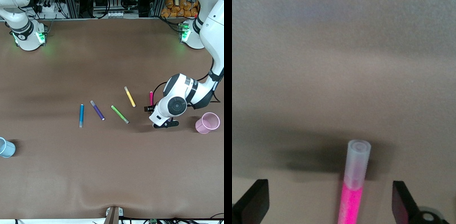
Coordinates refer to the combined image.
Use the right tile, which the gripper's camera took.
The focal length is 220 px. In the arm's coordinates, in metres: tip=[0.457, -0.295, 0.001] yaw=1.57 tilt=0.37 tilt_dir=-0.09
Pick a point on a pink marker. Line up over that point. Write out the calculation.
Pink marker: at (351, 203)
Where the gripper would land: (331, 185)
Error right in the picture ~ 0.016 m
Error up in the picture ~ -0.010 m
Picture right, in the arm's axes = (cos(yaw), sin(yaw)) = (cos(1.57), sin(1.57)) = (0.001, 1.000)
Picture up, in the arm's axes = (-sin(yaw), cos(yaw)) = (-1.000, 0.001)
Move = error right * picture right + error up * picture up = 0.016 * (0.001, 1.000) + (-0.010) * (-1.000, 0.001) = (0.010, 0.016) m
Target = tip + move = (0.457, -0.295) + (0.010, 0.016) = (0.467, -0.279) m
Length of the move = sqrt(0.010**2 + 0.016**2) = 0.019 m
Lined up before moving (within 0.02 m)? 0.019 < 0.02, so yes
